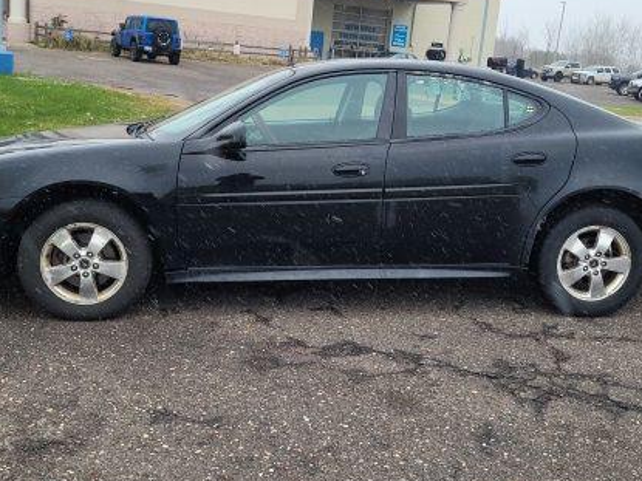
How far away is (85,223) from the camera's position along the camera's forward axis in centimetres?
434

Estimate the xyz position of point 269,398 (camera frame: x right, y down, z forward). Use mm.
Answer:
(-230, 711, 3576)

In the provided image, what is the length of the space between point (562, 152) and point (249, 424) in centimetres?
260

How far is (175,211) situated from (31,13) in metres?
36.7

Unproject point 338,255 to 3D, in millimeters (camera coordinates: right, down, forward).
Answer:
(99, 90, 4604)

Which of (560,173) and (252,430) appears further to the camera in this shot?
(560,173)

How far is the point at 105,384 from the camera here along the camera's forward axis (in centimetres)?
365

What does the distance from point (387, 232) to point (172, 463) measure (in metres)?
2.05

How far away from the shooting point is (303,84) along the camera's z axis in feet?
15.3

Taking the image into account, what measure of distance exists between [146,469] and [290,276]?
5.89 ft

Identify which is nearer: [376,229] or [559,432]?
[559,432]

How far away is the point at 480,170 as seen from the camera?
465 cm

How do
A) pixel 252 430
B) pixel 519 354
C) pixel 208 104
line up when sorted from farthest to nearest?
1. pixel 208 104
2. pixel 519 354
3. pixel 252 430

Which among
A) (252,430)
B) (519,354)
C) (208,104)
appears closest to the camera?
(252,430)

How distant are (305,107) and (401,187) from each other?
2.42 ft

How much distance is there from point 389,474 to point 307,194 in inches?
74.4

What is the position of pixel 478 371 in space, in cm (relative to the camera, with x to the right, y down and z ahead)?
(79, 66, 398)

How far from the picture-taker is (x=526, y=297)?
5.24 metres

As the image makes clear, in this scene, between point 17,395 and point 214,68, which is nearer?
point 17,395

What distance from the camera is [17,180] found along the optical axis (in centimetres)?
429

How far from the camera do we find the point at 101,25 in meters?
38.5

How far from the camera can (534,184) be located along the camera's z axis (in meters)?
4.69

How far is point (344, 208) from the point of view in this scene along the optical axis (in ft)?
14.9
